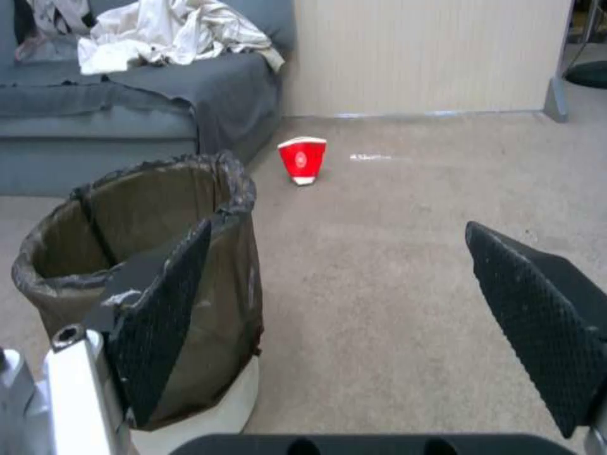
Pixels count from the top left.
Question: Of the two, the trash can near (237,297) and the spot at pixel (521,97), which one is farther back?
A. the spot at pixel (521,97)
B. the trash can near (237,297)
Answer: A

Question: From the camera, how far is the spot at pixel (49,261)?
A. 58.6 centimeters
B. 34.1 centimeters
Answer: B

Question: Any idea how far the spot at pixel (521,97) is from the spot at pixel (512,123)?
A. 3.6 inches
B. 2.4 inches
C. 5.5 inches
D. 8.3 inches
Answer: C

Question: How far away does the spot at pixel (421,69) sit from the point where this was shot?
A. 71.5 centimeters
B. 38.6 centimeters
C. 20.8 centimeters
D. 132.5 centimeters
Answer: D

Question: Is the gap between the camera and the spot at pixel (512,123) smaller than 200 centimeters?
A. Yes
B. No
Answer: A

